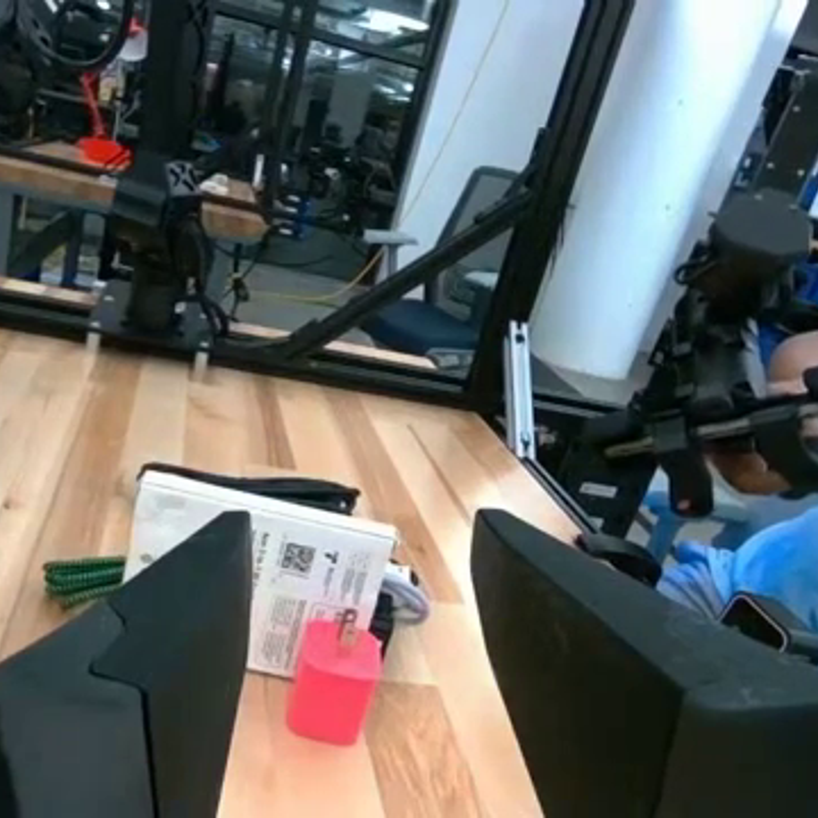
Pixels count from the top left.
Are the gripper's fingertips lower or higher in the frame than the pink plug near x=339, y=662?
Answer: Higher.
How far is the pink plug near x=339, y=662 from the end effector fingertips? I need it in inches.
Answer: About 8.8 in.
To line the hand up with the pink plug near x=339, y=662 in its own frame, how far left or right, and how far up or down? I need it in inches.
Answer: Right: 0.2 in, then down: 5.9 in.
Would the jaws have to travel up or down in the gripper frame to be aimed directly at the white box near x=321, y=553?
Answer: Down.
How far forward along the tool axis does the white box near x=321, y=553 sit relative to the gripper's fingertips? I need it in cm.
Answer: About 19.6 cm.
